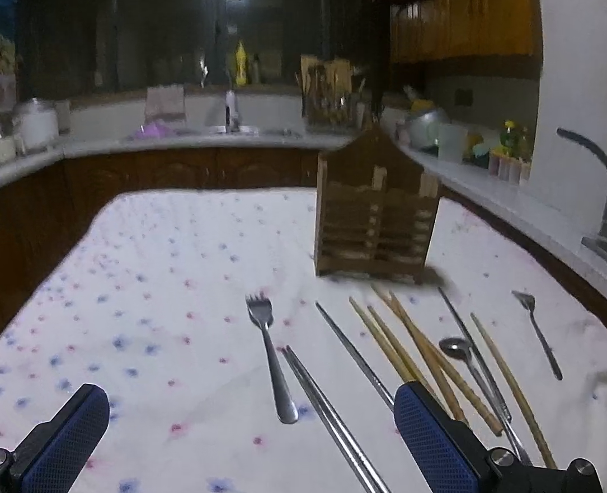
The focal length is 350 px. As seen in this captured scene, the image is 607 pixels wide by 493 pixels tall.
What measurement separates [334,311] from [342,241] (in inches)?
3.72

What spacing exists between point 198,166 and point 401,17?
146.9 centimetres

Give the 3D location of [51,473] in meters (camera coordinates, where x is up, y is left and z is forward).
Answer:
(-0.053, 0.058, 0.051)

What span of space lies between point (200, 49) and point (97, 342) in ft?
6.690

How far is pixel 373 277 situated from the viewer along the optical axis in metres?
0.441

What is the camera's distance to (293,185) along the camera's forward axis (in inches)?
58.27

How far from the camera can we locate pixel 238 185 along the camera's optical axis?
1.444m

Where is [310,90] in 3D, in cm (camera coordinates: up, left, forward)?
(81.2, -5.8, 167.8)

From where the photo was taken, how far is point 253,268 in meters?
0.432

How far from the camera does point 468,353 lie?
0.308 metres

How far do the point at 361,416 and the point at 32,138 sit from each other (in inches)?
72.51

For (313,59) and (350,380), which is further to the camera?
(313,59)

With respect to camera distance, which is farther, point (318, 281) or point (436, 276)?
point (436, 276)

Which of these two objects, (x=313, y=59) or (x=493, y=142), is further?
(x=313, y=59)

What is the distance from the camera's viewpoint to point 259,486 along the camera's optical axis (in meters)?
0.172

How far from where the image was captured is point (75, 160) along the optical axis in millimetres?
1261

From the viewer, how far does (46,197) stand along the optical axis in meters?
1.133

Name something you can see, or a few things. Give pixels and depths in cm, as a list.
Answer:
- wooden slatted utensil holder [375,214]: 40.3 cm
- table [165,277]: 39.0 cm
- fork [273,358]: 28.5 cm
